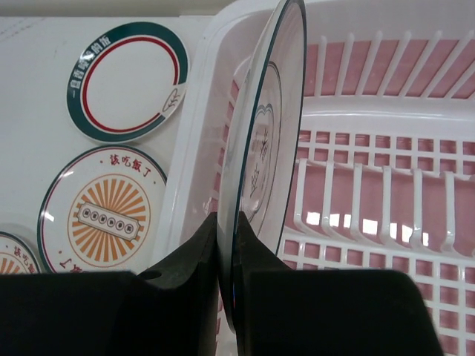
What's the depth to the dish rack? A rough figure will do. Roughly 28cm.
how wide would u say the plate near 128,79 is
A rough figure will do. Roughly 17cm.
